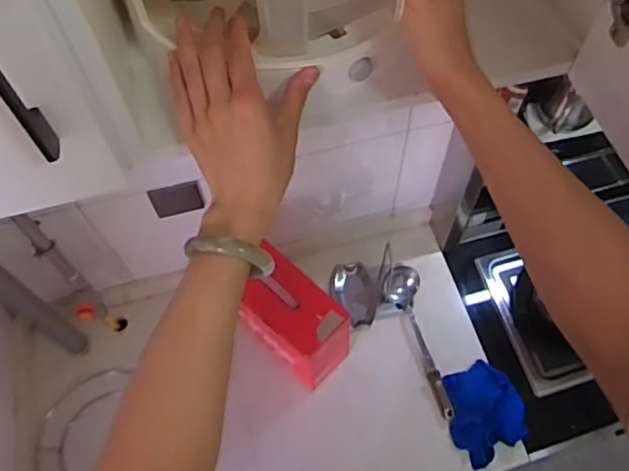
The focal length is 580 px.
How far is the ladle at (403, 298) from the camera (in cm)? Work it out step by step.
Edge pixels: (405, 264), (444, 419)
Real size ~ 34.7 cm
Size in pixels = sqrt((444 - 405)**2 + (419 - 264)**2) = 160 px
Distance from the camera = focal length * real size / size in pixels = 580 * 34.7 / 160 = 125.8 cm
